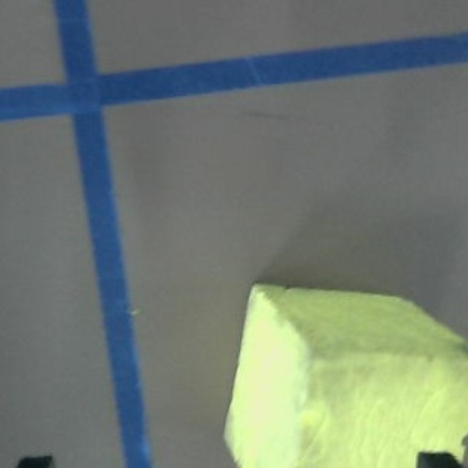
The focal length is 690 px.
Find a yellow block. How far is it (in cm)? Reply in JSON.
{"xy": [351, 383], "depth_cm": 19.7}
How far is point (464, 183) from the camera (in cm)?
25.2
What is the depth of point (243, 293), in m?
0.248
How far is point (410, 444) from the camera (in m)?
0.205
